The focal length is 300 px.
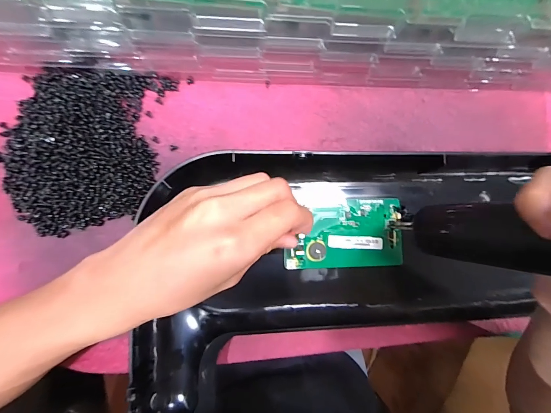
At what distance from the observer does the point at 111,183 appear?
0.815ft

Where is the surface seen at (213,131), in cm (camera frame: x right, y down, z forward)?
(-5.6, -6.7, 27.4)

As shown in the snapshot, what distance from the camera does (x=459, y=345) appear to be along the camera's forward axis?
0.580 m

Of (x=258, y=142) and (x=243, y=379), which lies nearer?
(x=258, y=142)

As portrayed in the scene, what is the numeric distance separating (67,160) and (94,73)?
0.258 feet

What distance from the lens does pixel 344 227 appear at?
272 mm

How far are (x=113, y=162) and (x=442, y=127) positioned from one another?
12.05 inches

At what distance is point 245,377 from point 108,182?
0.296 meters

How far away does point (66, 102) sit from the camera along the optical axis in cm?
24.3

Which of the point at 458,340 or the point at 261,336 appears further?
the point at 458,340

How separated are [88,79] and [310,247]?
23.4 cm

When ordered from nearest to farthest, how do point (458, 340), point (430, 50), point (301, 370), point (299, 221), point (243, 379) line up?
point (299, 221) < point (430, 50) < point (243, 379) < point (301, 370) < point (458, 340)

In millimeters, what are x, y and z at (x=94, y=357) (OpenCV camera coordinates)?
(-150, 125, 252)

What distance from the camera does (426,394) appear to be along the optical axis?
617 millimetres

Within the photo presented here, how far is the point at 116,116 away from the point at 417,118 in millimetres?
277

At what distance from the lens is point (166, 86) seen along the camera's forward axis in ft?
0.886

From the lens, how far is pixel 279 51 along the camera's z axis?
250 mm

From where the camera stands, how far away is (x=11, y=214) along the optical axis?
243 mm

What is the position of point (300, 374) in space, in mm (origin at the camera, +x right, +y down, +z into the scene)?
(35, 235, 426)

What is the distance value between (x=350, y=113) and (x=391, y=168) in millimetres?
65

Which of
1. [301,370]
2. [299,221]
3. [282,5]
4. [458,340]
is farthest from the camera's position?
[458,340]

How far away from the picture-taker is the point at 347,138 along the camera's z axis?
0.950ft

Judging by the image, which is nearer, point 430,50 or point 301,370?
point 430,50
